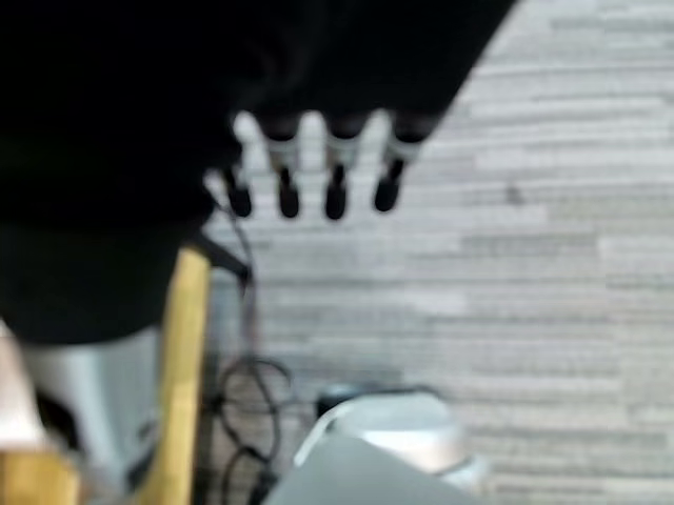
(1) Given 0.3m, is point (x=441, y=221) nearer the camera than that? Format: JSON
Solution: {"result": false}
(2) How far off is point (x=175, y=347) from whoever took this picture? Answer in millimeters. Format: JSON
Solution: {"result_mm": 474}
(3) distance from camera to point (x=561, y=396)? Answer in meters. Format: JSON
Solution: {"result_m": 0.491}
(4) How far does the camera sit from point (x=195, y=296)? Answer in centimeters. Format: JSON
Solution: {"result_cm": 49.0}
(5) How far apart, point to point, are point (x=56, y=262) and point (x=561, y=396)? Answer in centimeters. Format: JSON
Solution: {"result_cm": 61.9}
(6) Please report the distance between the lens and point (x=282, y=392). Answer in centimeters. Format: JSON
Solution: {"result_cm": 54.2}
